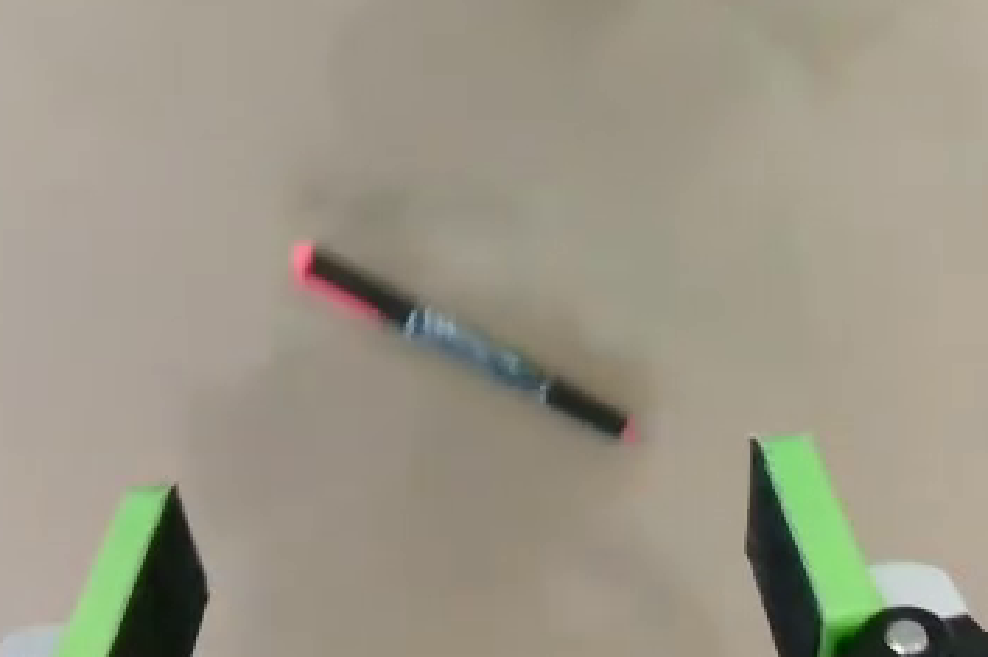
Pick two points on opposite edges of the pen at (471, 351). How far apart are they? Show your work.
Actual span: about 14.0 cm
Edge pixels: (293, 256), (634, 438)
Apparent span = sqrt((634 - 293)^2 + (438 - 256)^2) = 387 px
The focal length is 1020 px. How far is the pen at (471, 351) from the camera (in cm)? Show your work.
Depth = focal length * actual span / apparent span = 1020 * 14.0 / 387 = 36.9 cm
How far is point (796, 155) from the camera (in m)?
0.371
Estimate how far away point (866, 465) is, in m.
0.358
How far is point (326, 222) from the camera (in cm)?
36.9
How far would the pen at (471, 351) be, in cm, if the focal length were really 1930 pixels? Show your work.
Depth = focal length * actual span / apparent span = 1930 * 14.0 / 387 = 69.8 cm
